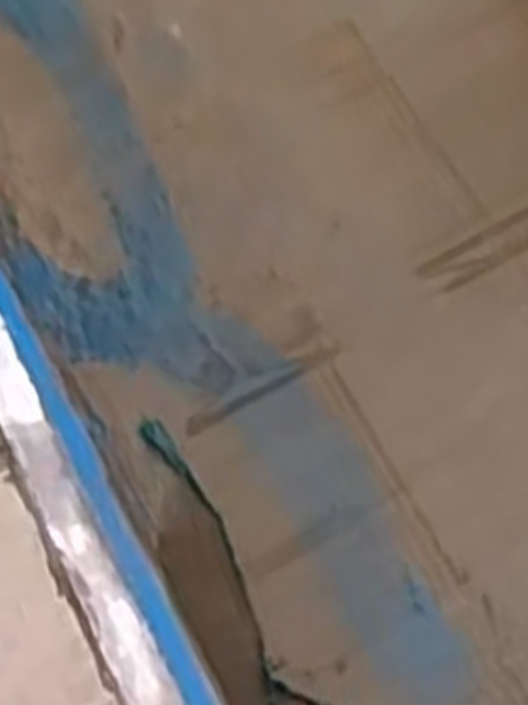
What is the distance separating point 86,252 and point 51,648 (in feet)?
1.439

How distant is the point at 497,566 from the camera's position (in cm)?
131.0

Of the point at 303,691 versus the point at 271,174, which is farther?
the point at 271,174

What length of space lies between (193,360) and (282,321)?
102mm

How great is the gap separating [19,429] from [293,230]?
354 mm

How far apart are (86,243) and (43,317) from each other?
10.0cm

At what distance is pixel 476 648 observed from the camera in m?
1.280

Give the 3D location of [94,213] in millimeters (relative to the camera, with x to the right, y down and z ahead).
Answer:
(-189, -155, 1505)

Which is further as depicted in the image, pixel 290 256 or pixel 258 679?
pixel 290 256

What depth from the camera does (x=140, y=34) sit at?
152.5 centimetres

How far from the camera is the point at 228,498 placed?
1368 mm

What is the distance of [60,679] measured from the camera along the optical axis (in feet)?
4.098

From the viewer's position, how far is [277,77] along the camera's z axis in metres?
1.504

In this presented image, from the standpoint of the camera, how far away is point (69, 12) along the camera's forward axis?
1564mm

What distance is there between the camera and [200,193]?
1478 millimetres

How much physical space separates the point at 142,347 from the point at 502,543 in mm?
417

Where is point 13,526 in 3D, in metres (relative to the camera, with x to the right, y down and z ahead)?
(-0.232, 0.159, 1.298)

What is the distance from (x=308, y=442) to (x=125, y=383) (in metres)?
0.203

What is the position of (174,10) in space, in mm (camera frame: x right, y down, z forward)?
(-104, -394, 1528)

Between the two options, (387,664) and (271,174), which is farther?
(271,174)

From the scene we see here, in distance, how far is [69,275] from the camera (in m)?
1.480
